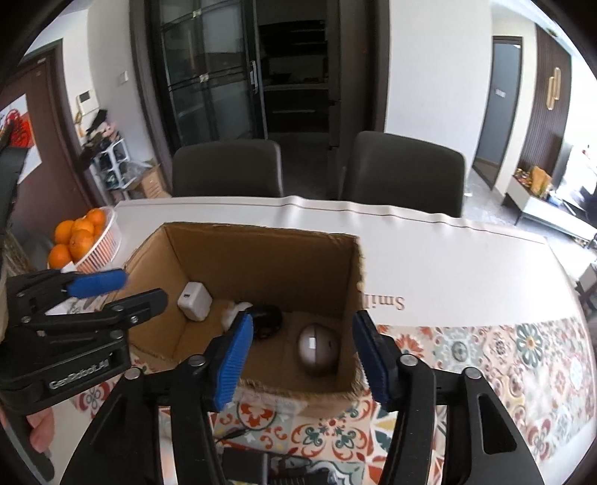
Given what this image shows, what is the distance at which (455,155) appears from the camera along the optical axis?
53.5cm

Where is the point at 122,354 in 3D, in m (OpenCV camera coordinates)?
(-0.081, 0.044, 0.073)

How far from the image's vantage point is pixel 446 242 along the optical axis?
419 mm

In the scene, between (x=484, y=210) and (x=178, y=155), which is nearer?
(x=178, y=155)

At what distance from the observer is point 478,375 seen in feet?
0.200

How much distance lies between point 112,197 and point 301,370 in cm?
209.8

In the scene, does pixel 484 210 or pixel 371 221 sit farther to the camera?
pixel 484 210

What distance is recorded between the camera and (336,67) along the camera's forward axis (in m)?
1.025

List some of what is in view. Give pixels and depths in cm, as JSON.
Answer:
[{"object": "open cardboard box", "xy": [260, 231], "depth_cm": 22.7}, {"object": "patterned tablecloth", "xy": [485, 354], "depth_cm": 24.8}, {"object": "grey oval mouse", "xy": [318, 349], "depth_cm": 25.4}, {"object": "white charger cube", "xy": [195, 300], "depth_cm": 29.0}]

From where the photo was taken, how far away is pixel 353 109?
1.208m

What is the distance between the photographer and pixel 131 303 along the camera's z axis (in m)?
0.109

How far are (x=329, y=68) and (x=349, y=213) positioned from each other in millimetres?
1183

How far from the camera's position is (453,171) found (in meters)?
0.554

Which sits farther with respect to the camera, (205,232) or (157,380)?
(205,232)

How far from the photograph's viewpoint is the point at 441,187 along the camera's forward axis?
585 mm

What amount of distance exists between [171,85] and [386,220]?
1637 millimetres

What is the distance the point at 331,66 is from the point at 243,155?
1058mm

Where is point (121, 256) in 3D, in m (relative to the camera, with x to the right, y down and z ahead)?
(-0.434, -0.001, 0.430)
